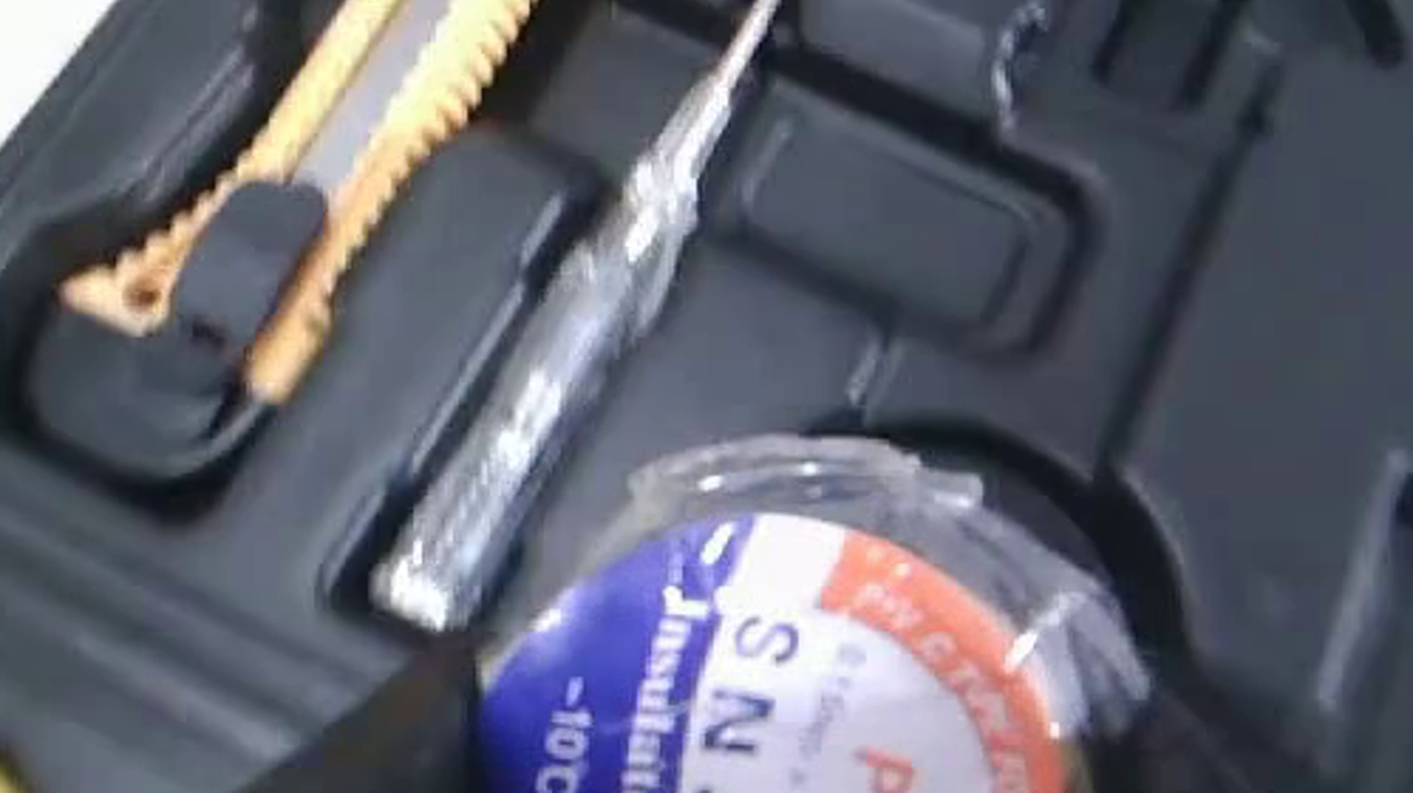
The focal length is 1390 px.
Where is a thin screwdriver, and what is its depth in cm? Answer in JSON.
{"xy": [610, 293], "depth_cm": 18.6}
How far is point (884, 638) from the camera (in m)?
0.10
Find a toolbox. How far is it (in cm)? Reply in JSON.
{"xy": [1193, 174], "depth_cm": 20.0}
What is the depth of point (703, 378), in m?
0.18
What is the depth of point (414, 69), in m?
0.20
